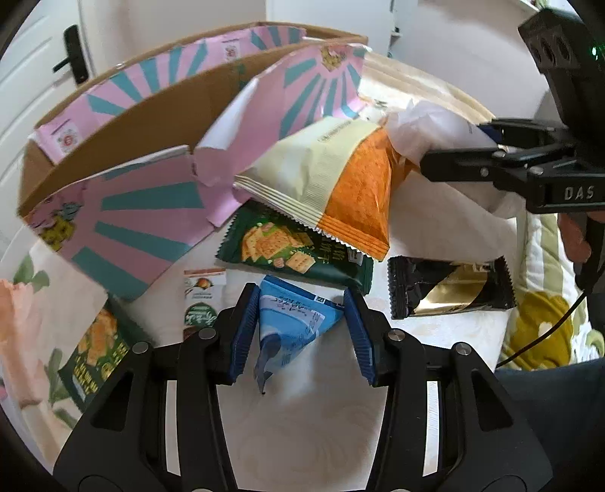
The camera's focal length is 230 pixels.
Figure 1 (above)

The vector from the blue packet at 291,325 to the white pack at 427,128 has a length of 12.5 centimeters.
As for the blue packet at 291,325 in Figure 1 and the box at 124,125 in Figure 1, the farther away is the blue packet.
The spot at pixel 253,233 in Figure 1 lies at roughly 14.4 centimeters from the camera.
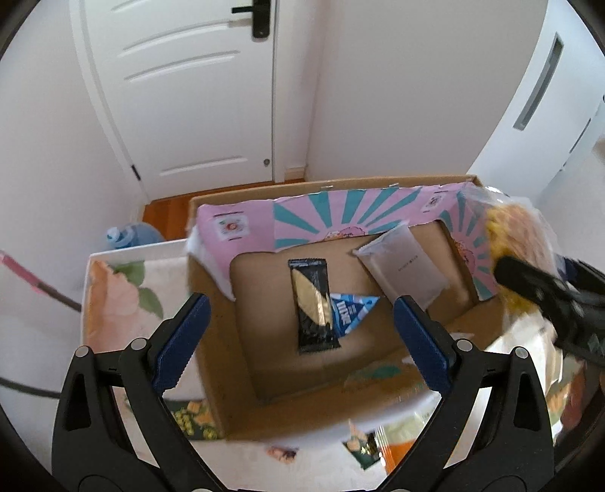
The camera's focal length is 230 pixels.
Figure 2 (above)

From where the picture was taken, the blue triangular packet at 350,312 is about 21.9 centimeters away.
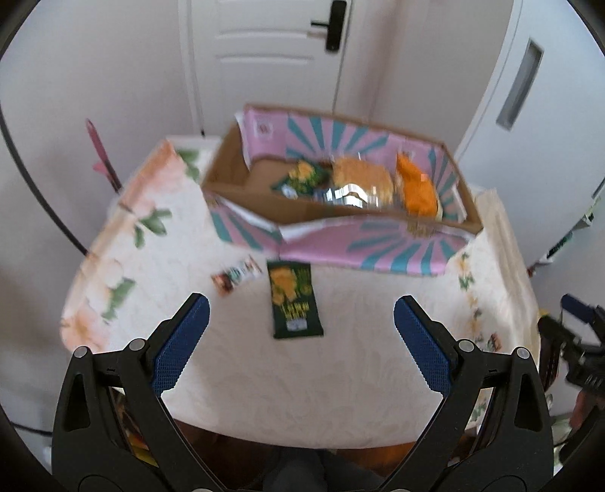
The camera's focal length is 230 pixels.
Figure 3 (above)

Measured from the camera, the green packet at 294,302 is 24.5 centimeters away.
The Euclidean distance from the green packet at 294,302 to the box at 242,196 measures 12.4 centimeters.
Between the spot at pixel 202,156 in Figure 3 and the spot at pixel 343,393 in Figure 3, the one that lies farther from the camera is the spot at pixel 202,156 in Figure 3.
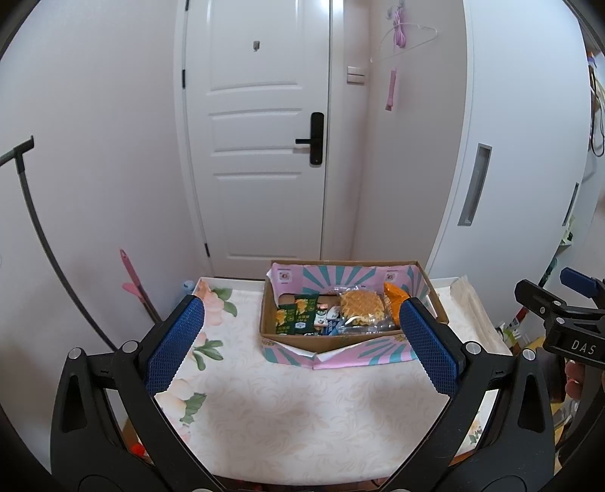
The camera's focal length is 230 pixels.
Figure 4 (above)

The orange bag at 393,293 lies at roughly 41.6 centimeters from the camera.
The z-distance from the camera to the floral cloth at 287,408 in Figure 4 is 29.5 centimeters.
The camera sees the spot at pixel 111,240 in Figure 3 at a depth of 26.4 centimeters.
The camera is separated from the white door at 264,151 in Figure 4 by 115.4 centimeters.
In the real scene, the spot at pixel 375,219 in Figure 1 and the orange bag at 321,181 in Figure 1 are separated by 3.5 centimeters, point to point.
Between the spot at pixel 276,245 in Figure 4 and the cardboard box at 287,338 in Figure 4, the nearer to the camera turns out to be the cardboard box at 287,338 in Figure 4.
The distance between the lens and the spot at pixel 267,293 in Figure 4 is 39.3 centimeters.
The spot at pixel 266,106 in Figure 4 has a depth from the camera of 103.2 centimeters.
